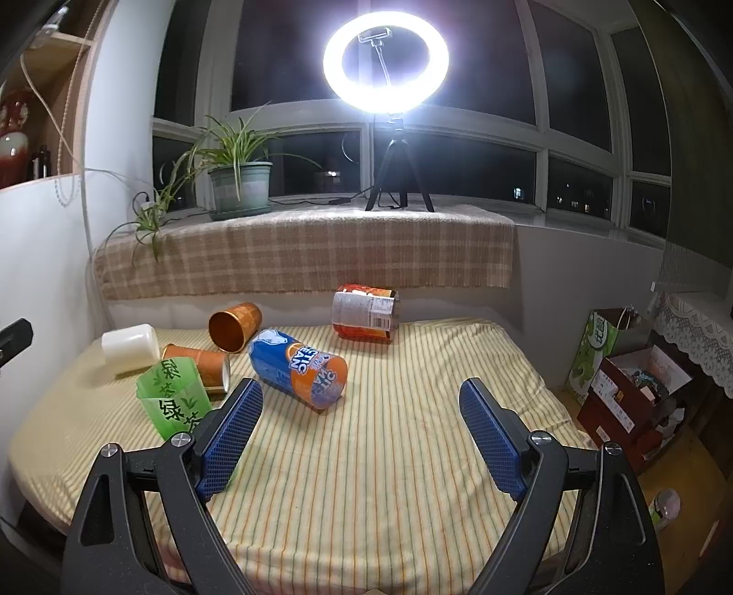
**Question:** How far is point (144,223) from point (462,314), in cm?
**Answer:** 64.0 cm.

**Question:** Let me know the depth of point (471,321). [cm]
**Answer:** 49.8 cm.

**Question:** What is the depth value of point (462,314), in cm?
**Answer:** 52.5 cm.

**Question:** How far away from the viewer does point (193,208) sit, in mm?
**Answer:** 1024 mm.

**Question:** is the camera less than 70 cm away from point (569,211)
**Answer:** Nope.

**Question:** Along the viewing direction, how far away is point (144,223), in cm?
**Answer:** 39.9 cm.

